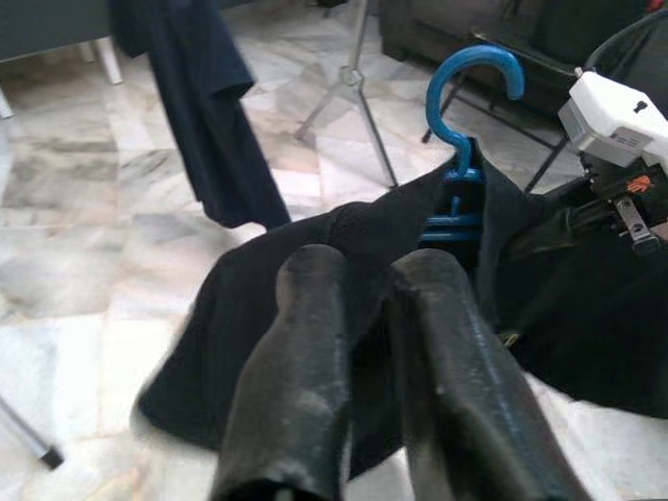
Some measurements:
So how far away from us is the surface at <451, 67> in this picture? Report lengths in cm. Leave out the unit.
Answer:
21
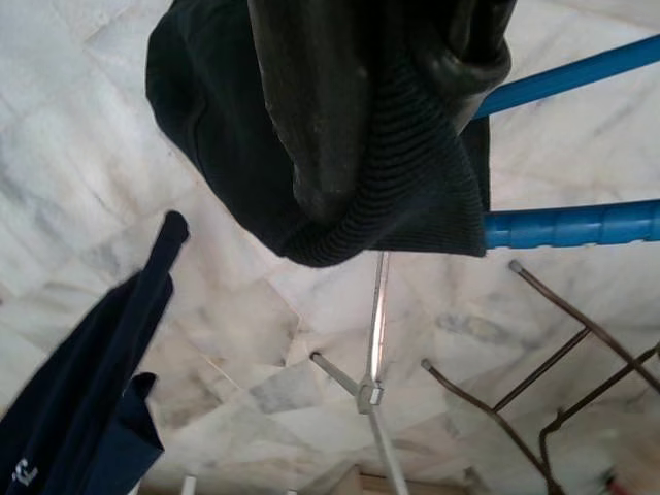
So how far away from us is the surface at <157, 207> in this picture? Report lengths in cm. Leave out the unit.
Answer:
87
